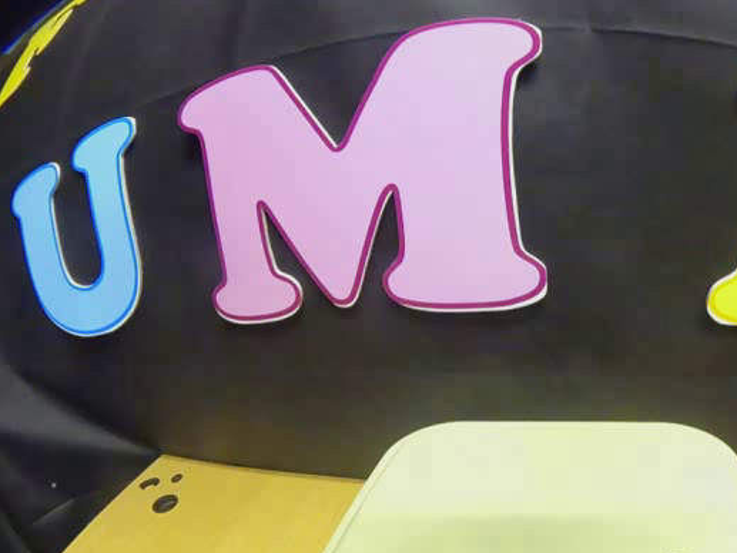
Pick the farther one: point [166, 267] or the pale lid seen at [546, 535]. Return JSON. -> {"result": "point [166, 267]"}
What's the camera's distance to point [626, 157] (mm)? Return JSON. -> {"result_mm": 320}
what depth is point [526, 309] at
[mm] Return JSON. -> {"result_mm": 398}
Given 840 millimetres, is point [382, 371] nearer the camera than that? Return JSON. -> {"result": true}
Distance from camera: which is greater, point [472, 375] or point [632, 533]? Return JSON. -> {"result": "point [472, 375]"}
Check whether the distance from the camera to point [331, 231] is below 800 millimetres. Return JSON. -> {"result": true}
